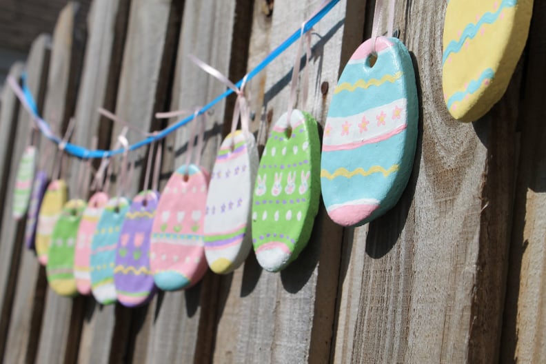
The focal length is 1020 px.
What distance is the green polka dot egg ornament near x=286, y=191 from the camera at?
It's 53.5 centimetres away.
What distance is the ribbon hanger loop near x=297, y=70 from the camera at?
It's 56.2 centimetres away.
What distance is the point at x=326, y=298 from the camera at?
It's 53.7 centimetres away.
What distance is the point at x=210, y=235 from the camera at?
It's 60.0 centimetres away.
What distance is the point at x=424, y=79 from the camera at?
It's 47.7 centimetres away.
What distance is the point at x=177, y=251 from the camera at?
It's 63.9 centimetres away.
